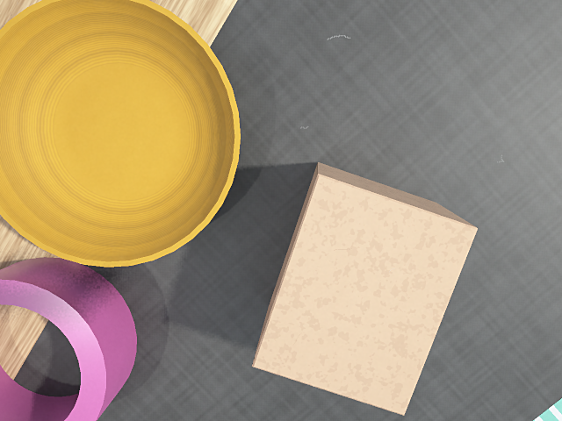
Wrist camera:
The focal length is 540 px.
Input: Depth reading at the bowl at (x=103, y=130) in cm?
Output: 31.2
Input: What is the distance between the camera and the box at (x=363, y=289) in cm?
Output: 23.4
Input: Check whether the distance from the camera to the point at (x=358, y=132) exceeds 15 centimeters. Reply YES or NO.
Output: YES
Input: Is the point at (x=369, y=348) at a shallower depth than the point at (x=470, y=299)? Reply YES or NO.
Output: YES
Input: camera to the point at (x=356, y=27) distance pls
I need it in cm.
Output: 29.8
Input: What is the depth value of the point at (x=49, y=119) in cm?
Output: 31.2
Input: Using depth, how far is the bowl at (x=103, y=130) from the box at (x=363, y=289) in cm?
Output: 17.7
